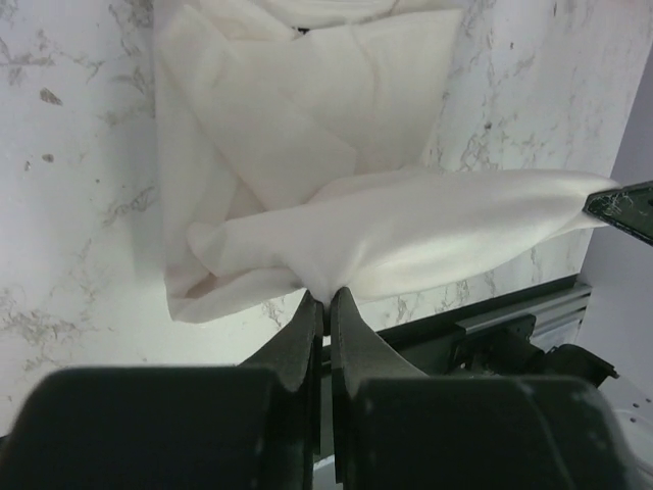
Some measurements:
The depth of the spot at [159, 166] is 26 centimeters.
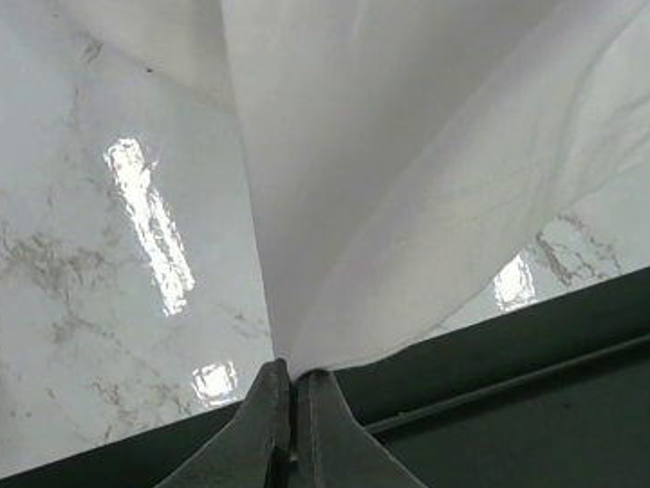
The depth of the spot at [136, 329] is 27 centimeters.
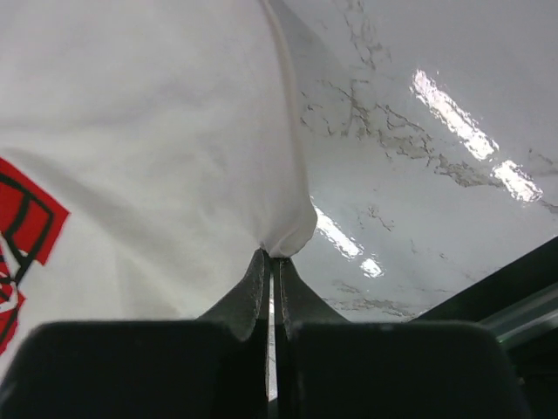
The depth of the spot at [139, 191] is 22 centimeters.
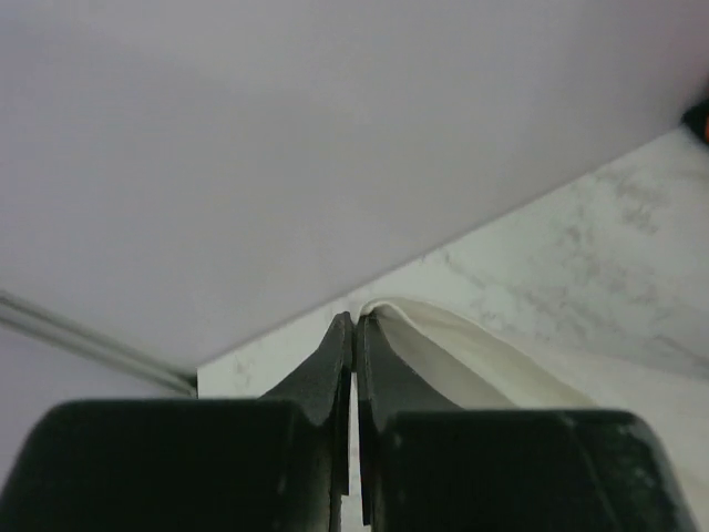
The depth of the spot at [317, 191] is 54 centimeters.
